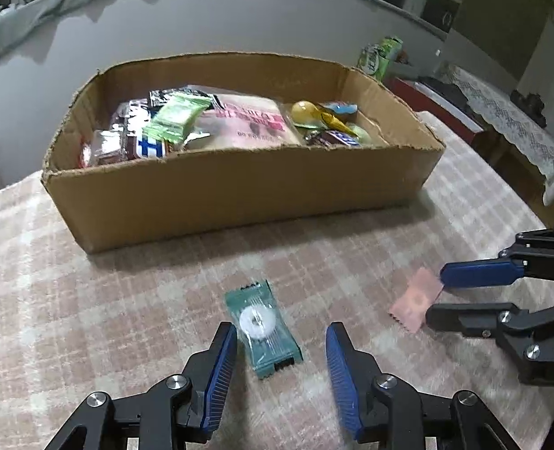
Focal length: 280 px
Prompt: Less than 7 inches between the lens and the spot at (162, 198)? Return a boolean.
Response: True

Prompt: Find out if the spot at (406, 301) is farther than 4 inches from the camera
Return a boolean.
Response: True

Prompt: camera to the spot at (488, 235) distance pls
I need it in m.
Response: Around 0.219 meters.

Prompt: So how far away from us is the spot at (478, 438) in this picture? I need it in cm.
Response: 4.1 centimeters from the camera.

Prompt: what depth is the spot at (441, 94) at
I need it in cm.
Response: 77.6 centimeters from the camera.

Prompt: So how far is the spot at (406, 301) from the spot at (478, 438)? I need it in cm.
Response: I get 11.9 centimeters.

